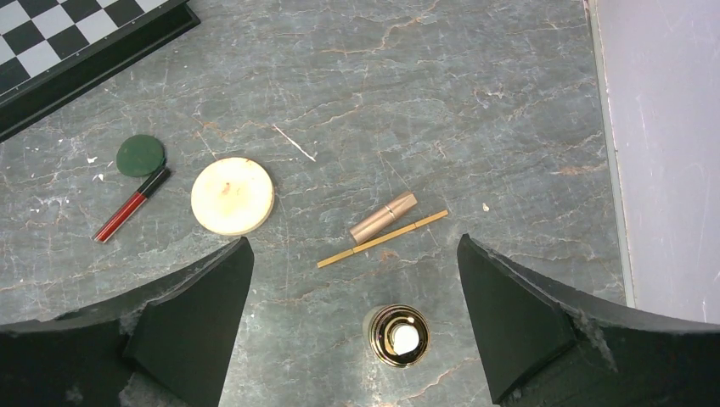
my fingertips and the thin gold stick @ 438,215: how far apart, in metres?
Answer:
Looks like 0.271 m.
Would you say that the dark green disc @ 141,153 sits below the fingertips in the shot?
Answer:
No.
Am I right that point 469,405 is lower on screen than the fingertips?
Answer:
Yes.
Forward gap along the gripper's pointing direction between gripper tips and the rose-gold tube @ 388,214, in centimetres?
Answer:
Estimated 15.6 cm.
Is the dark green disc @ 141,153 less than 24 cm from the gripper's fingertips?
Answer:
no
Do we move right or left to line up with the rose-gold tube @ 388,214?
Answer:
Right!
